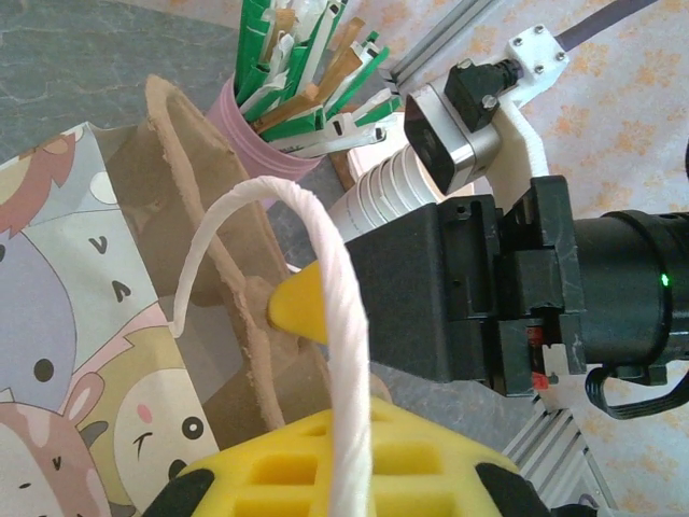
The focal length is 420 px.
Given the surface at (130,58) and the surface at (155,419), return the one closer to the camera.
the surface at (155,419)

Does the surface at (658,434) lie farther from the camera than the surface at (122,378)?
yes

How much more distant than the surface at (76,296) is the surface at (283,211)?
402 millimeters

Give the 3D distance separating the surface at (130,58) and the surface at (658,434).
934 millimeters

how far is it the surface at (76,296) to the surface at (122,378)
28 millimeters

